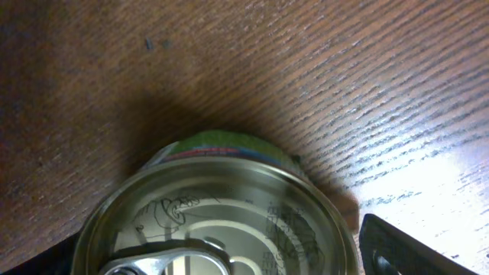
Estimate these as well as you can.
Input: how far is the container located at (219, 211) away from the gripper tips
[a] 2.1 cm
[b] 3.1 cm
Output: [b]
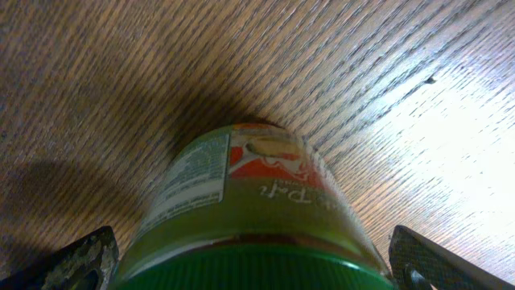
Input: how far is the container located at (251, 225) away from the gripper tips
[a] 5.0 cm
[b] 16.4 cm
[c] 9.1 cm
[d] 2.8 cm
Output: [a]
